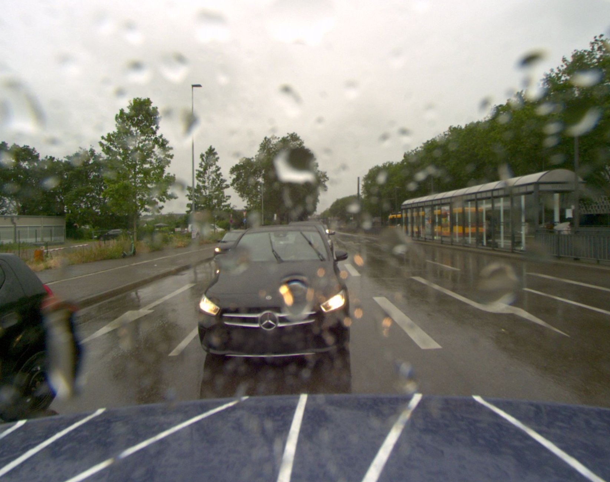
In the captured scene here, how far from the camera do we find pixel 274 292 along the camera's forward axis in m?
3.88

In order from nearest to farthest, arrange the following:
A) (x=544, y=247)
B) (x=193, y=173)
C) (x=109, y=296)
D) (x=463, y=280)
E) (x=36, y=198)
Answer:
(x=109, y=296) < (x=463, y=280) < (x=544, y=247) < (x=193, y=173) < (x=36, y=198)

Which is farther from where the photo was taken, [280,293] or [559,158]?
[559,158]

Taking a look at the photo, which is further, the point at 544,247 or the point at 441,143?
the point at 441,143

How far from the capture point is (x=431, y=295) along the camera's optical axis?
7.47 m

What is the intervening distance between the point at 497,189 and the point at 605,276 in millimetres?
6722

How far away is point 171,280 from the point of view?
1088cm

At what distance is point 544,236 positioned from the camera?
39.4 feet

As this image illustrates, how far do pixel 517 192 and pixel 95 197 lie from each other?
59.0 m

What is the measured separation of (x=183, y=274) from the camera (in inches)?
483

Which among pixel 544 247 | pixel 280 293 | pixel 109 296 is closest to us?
pixel 280 293

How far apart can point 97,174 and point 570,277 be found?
2534 inches

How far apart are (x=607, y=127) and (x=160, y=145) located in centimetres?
3490

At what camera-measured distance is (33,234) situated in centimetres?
4877

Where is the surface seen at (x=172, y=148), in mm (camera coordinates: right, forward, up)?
(-7610, 19196, 5334)

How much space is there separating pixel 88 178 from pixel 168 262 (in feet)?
171

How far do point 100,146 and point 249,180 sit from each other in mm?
41393

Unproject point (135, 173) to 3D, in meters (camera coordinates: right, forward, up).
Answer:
(-9.48, 18.63, 3.78)

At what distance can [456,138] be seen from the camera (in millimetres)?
57599

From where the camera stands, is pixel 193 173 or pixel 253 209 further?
pixel 253 209

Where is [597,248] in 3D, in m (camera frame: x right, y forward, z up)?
(8.28, 9.59, -0.20)

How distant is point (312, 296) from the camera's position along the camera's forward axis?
12.7ft

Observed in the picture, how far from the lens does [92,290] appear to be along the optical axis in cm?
882
